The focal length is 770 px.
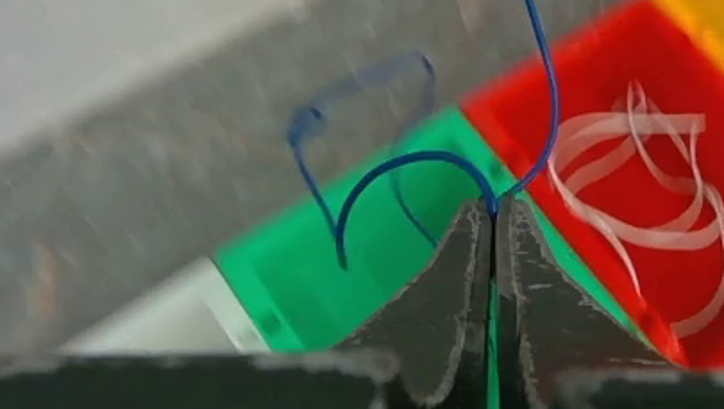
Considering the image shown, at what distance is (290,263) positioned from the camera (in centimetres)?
34.5

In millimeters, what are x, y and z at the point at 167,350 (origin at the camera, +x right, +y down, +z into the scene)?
(-73, 56, 325)

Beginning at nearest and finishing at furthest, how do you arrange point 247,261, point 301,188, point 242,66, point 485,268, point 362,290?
1. point 485,268
2. point 247,261
3. point 362,290
4. point 301,188
5. point 242,66

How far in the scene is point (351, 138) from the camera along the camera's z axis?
1.408ft

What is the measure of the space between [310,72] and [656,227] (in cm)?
21.1

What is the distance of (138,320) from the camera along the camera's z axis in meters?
0.32

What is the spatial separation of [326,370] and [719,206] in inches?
15.89

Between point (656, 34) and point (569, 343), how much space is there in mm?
323

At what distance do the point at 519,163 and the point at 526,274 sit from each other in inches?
9.26

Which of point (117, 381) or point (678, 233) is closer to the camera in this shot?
point (117, 381)

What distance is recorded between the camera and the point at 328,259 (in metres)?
0.37

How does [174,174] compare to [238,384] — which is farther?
[174,174]

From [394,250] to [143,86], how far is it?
0.17 m

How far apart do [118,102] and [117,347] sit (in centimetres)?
17.0

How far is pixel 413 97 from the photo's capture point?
0.44 metres

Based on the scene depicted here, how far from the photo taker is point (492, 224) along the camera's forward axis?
13.0cm

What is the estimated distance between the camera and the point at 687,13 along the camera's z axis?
0.36 meters

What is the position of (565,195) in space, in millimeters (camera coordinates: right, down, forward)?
(98, -4, 363)

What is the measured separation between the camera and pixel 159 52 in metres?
0.44

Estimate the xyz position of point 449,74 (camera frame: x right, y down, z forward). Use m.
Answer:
(0.051, -0.076, 0.441)

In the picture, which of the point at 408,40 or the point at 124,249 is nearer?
the point at 124,249

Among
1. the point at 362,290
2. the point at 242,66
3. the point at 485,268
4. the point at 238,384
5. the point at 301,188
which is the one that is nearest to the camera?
the point at 238,384

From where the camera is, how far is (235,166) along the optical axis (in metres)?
0.43
